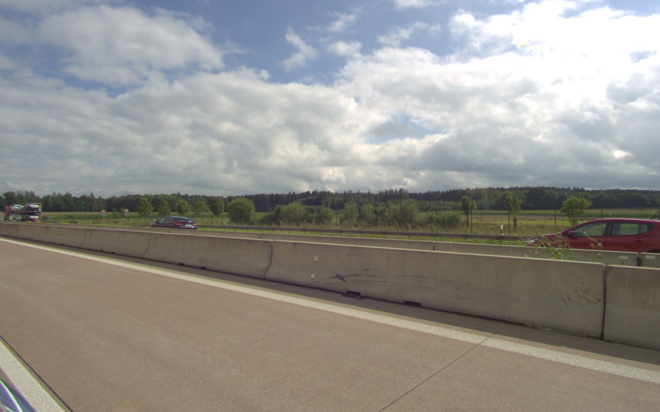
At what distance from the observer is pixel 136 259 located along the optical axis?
41.3ft

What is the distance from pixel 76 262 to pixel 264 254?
23.9ft

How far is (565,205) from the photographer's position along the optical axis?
62.6m

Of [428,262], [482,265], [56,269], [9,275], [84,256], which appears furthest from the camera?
[84,256]

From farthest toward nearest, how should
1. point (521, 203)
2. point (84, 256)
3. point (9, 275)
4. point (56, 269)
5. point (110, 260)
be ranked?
point (521, 203), point (84, 256), point (110, 260), point (56, 269), point (9, 275)

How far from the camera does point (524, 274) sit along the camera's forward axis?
516cm

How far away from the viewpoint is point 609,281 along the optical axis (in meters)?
4.57

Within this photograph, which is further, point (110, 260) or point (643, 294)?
point (110, 260)

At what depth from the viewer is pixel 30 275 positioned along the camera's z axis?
9.67 m

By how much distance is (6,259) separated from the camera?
13.3 meters

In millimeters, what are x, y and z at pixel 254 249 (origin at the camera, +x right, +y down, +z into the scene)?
(-1688, 944, 8939)

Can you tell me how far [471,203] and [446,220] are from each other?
5261 mm

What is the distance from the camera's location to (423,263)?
610cm

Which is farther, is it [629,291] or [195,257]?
[195,257]

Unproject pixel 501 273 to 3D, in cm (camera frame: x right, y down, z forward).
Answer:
(231, 88, 535)

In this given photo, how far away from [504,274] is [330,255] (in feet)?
10.2

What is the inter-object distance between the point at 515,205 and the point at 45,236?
65.7 m

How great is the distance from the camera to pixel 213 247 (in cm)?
1001

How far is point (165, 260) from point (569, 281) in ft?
32.7

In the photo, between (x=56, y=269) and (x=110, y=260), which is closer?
(x=56, y=269)

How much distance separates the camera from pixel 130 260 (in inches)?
485

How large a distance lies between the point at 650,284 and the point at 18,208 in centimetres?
10054

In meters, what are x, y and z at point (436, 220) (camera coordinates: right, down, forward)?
(19.74, 2.53, 73.98)
